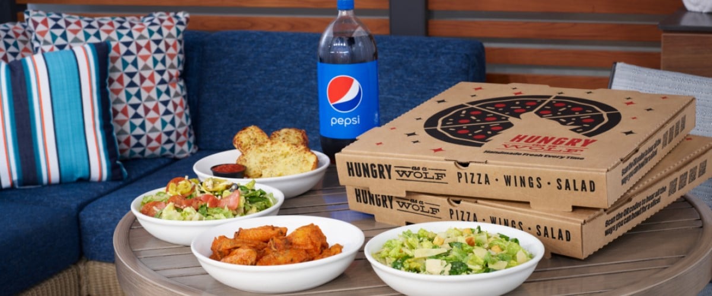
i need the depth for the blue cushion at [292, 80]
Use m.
Roughly 2.963 metres.
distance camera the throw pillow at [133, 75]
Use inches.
Roughly 113.9 inches.
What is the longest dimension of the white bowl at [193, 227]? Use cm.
Roughly 20.1 centimetres.
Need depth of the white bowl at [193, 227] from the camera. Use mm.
Roughly 1694 millimetres.
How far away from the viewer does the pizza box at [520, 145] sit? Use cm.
Roughly 169.1 centimetres.
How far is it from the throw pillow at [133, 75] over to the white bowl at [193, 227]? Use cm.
Roughly 127.4 centimetres.
